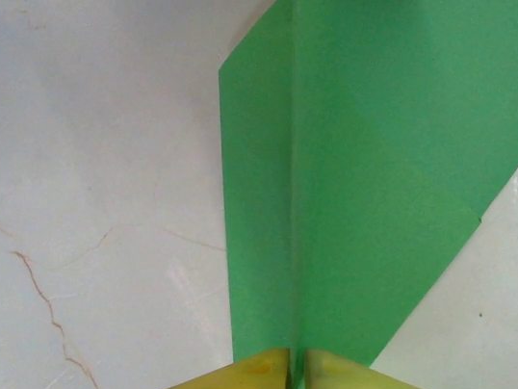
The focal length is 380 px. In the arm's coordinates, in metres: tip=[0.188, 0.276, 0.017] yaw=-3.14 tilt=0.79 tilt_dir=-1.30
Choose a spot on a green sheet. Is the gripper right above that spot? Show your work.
Green sheet: pixel (380, 119)
Where the gripper would land: (303, 364)
Offset right in the picture ≈ 0.024 m
Offset up in the picture ≈ 0.067 m
Picture right, in the arm's axes = (cos(yaw), sin(yaw)) = (cos(-3.14), sin(-3.14)) = (-1.000, -0.002)
Picture up, in the arm's axes = (-sin(yaw), cos(yaw)) = (0.002, -1.000)
Move = offset right × picture right + offset up × picture up = 0.024 × (-1.000, -0.002) + 0.067 × (0.002, -1.000) = (-0.024, -0.067) m
Goal = tip + move = (0.188, 0.276) + (-0.024, -0.067) = (0.164, 0.209) m
Length of the move = √((-0.024)² + (-0.067)²) = 0.071 m
Lined up (within 0.02 m)? 0.071 ≥ 0.02, so no
